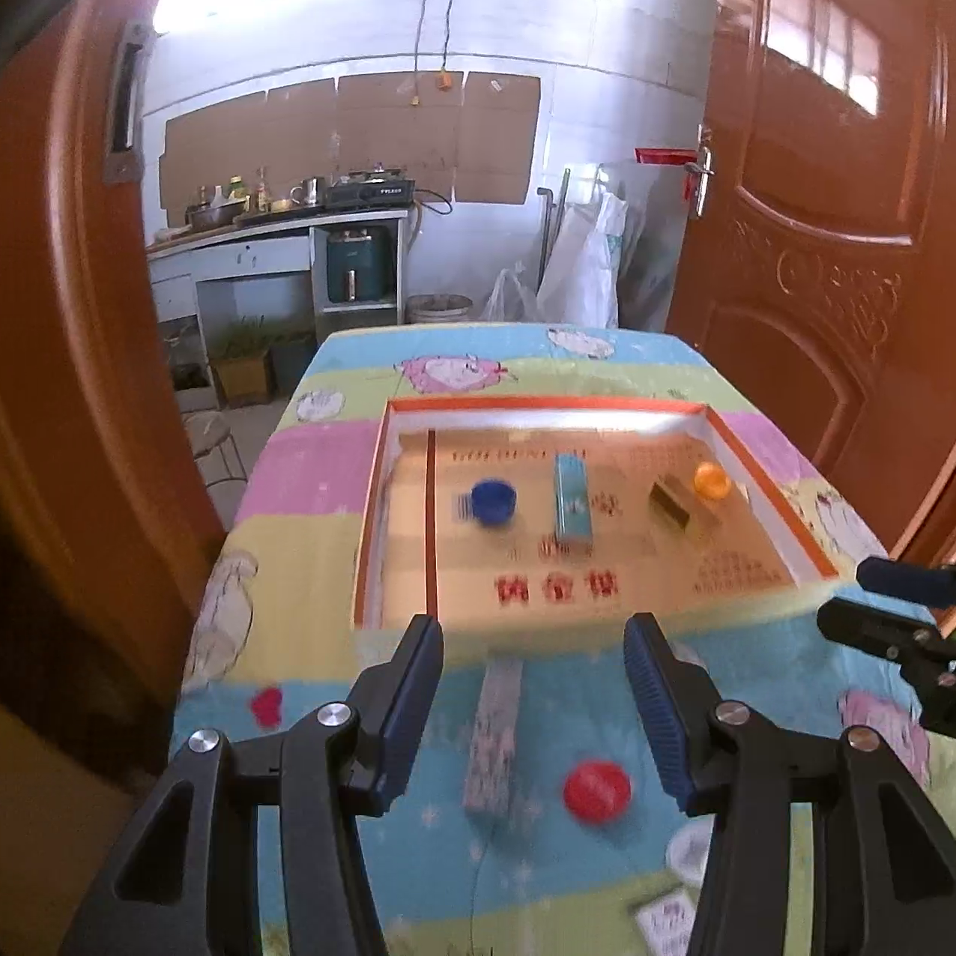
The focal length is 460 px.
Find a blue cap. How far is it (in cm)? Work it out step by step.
Position in the image: (494, 500)
Opposite edges: (493, 479), (493, 525)
Apparent size = 525 − 479 = 46 px
Real size ≈ 3.2 cm
Distance from the camera = focal length × real size / apparent size = 460 × 3.2 / 46 = 32.0 cm
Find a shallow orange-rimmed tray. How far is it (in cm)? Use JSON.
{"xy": [673, 563], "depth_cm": 29.8}
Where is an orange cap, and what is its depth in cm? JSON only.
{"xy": [711, 478], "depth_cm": 35.3}
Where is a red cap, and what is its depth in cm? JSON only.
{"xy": [596, 788], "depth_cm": 17.4}
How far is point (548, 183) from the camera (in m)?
1.738
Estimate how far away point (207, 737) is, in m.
0.062
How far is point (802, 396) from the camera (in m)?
0.716
